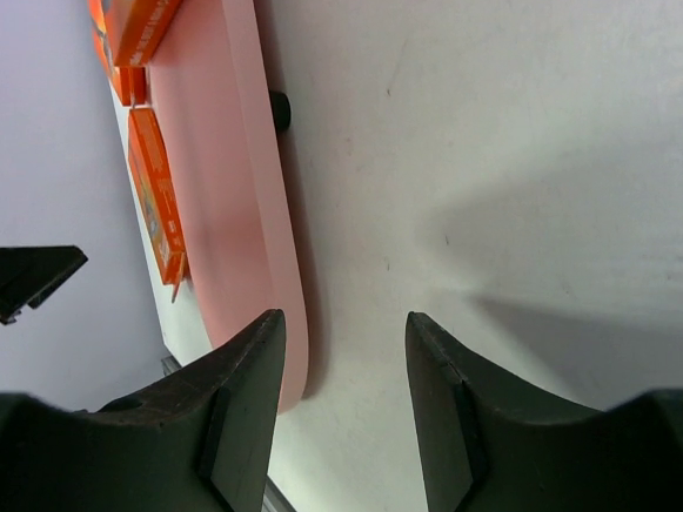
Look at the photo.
please estimate depth for the point at (x=548, y=26)
4.4 inches
please estimate depth for the point at (x=72, y=162)
30.0 inches
please estimate depth for the point at (x=330, y=214)
8.7 inches
please estimate depth for the point at (x=17, y=13)
27.9 inches
please estimate depth for the point at (x=382, y=58)
6.6 inches
please estimate depth for the point at (x=38, y=31)
28.5 inches
Distance of the point at (x=415, y=166) from the lens?
6.4 inches
